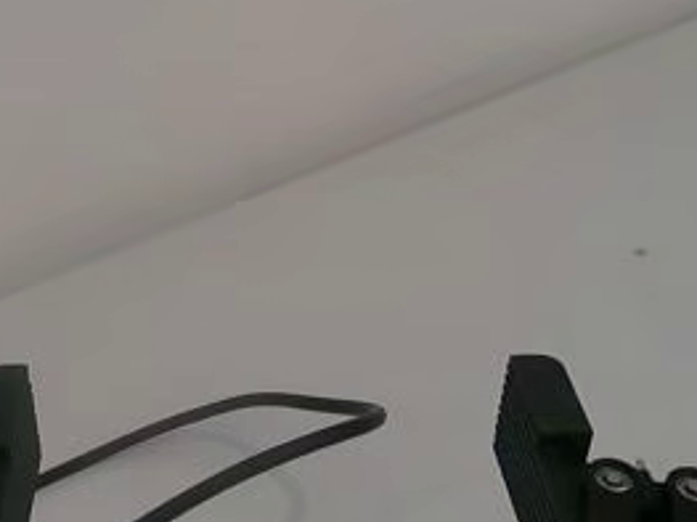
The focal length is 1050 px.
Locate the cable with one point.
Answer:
[186,491]

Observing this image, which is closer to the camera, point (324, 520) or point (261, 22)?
point (324, 520)

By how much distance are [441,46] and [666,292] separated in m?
0.21

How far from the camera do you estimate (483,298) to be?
478 mm

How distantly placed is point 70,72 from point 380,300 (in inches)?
7.19

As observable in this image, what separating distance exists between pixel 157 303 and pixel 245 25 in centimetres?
14.8

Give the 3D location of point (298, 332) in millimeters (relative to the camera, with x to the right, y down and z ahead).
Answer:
(-24, 33, 474)

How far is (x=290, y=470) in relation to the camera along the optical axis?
1.309 ft

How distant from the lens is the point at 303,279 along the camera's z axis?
509 mm

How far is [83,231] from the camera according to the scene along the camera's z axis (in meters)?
0.54

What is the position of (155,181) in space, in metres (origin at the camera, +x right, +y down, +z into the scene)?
(-0.103, -0.042, 0.548)

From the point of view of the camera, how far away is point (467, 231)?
0.53 meters

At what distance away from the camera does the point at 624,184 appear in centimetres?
54.1

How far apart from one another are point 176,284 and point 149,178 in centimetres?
6.6

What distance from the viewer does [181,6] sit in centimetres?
50.7

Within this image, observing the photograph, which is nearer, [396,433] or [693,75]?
[396,433]

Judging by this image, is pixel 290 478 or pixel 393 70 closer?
pixel 290 478

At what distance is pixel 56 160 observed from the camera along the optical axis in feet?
1.68
